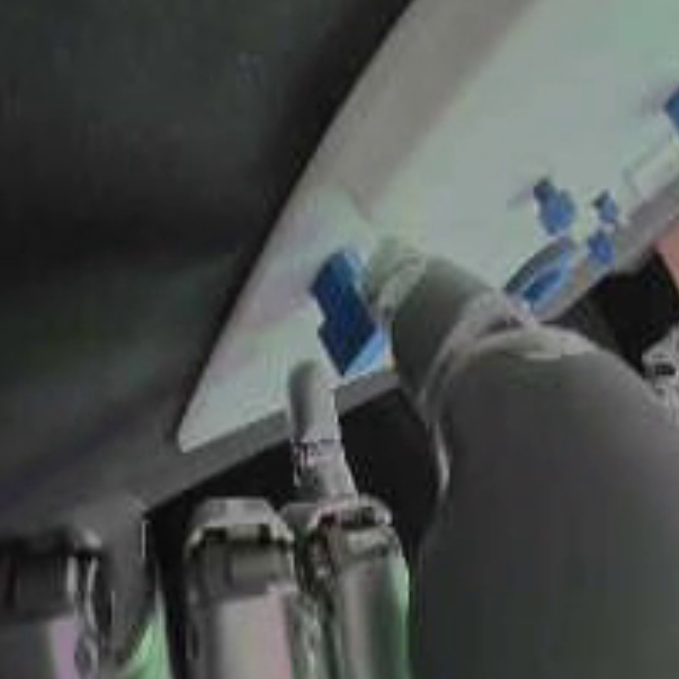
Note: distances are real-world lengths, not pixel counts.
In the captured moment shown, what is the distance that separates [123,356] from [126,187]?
0.161 feet

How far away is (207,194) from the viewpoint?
0.325 ft

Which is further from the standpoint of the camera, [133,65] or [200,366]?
[200,366]

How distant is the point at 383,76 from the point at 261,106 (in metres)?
0.03

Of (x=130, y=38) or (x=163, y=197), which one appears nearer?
(x=130, y=38)

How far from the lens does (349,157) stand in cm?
10.2

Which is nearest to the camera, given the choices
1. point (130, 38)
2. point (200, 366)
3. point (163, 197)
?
point (130, 38)

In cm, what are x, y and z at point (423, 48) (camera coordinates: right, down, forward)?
(1.5, -4.8, 8.7)

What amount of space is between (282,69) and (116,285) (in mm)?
52

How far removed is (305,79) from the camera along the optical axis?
90 mm

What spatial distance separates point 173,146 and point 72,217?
22 millimetres

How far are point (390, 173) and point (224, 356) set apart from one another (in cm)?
7.4

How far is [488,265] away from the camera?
21.5 centimetres

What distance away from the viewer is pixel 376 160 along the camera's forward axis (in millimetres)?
99

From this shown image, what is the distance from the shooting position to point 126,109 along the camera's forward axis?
2.87 inches

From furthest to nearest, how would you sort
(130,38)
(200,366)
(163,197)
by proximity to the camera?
(200,366) → (163,197) → (130,38)

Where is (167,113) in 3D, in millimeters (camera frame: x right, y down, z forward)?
(-31, -33, 78)

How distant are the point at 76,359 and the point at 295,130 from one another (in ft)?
0.23

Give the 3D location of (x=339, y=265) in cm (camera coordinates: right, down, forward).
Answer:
(0.0, -1.7, 13.5)

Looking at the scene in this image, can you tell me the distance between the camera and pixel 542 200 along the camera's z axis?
0.14 m

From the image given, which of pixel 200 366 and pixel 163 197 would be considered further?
pixel 200 366

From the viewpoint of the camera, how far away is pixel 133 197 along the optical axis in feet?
0.29

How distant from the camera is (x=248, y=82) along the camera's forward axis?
83mm
